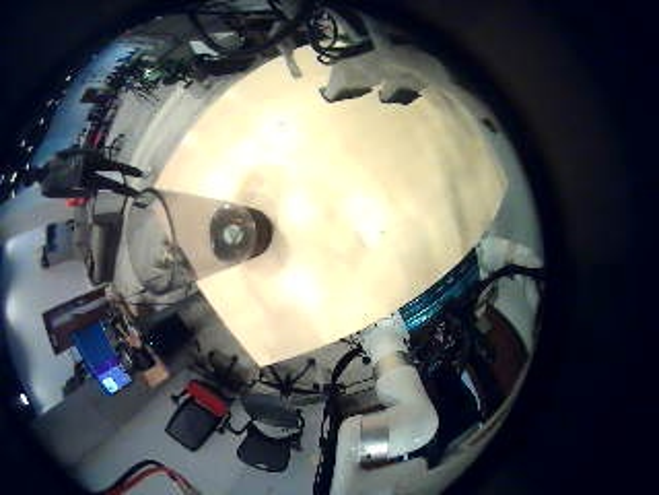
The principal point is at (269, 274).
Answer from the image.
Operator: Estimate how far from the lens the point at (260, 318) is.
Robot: about 42 cm
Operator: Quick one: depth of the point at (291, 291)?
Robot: about 37 cm
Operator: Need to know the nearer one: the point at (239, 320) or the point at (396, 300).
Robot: the point at (396, 300)
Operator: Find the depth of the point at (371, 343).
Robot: about 32 cm
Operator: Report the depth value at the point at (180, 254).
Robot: about 12 cm
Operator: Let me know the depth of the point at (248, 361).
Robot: about 156 cm
